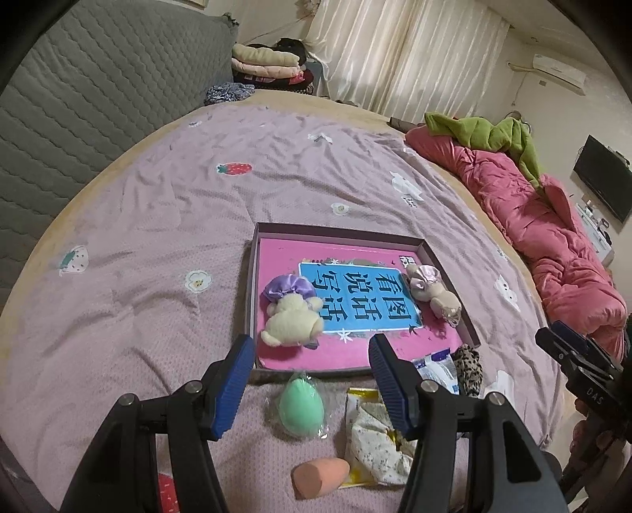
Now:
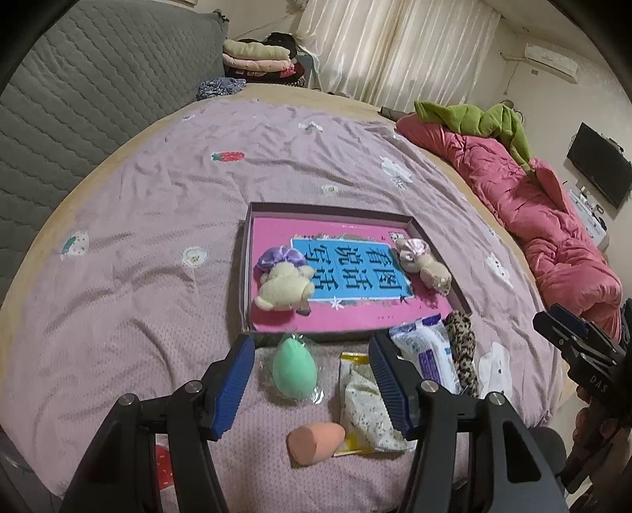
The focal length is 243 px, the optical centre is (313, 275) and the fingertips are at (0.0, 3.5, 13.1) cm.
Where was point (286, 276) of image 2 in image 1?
[294, 310]
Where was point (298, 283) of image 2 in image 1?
[306, 319]
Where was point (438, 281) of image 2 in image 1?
[448, 311]
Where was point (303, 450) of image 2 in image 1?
[308, 486]
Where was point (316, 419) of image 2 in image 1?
[322, 455]
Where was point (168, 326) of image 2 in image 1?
[171, 358]
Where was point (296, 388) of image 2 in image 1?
[303, 427]
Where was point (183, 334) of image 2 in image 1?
[186, 367]
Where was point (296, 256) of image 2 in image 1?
[304, 286]
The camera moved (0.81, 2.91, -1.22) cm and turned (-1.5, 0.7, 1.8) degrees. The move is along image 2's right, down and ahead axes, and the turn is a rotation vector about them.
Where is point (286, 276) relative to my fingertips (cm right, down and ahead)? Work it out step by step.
Match in image 1: (294, 310)
Lens distortion: small
With the camera's turn undone = (294, 310) rotated by (1.5, -0.7, -1.8) degrees = (292, 304)
Parallax in y = 304 - 276 = 28 px
Pixels from centre = 304 - 275 = 29 px
Depth = (focal length * move down - pixels from centre * move ahead) / parallax = (243 * 2.91 - 29 * (-1.22)) / 28 = (707.13 - (-35.38)) / 28 = 742.51 / 28 = 26.5 cm
Right of the camera = (x - centre x) * depth / focal length = (286 - 313) * 26.5 / 243 = -2.9 cm
Down from the camera = (y - centre y) * depth / focal length = (276 - 275) * 26.5 / 243 = 0.1 cm
From the fingertips = (right, down, depth) - fingertips = (-2.9, 0.1, 26.5) - (0.0, 3.5, 13.1) = (-2.9, -3.4, 13.4) cm
Between the fingers? no
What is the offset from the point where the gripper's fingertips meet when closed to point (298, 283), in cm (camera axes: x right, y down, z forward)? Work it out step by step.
Match in image 1: (306, 319)
Lens distortion: small
With the camera's turn undone = (306, 319) rotated by (1.5, -0.7, -1.8) degrees = (304, 313)
Parallax in y = 313 - 283 = 30 px
Pixels from centre = 313 - 275 = 38 px
Depth = (focal length * move down - pixels from centre * move ahead) / parallax = (243 * 2.91 - 38 * (-1.22)) / 30 = (707.13 - (-46.36)) / 30 = 753.49 / 30 = 25.1 cm
Right of the camera = (x - centre x) * depth / focal length = (298 - 313) * 25.1 / 243 = -1.5 cm
Down from the camera = (y - centre y) * depth / focal length = (283 - 275) * 25.1 / 243 = 0.8 cm
From the fingertips = (right, down, depth) - fingertips = (-1.5, 0.8, 25.1) - (0.0, 3.5, 13.1) = (-1.5, -2.7, 12.0) cm
Between the fingers? no
